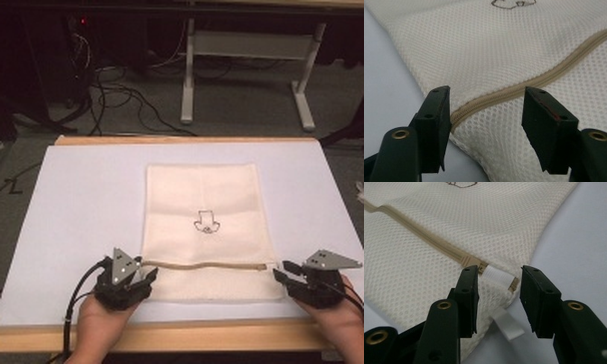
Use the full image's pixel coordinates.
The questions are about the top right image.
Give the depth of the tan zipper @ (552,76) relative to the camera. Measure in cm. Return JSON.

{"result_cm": 17.2}

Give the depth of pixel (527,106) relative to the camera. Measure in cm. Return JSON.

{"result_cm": 9.6}

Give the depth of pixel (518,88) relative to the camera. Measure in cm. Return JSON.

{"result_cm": 15.4}

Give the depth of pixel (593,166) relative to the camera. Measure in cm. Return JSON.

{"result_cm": 5.8}

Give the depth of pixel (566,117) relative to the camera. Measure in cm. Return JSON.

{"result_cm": 7.4}

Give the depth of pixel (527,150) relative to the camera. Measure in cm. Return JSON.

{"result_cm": 10.8}

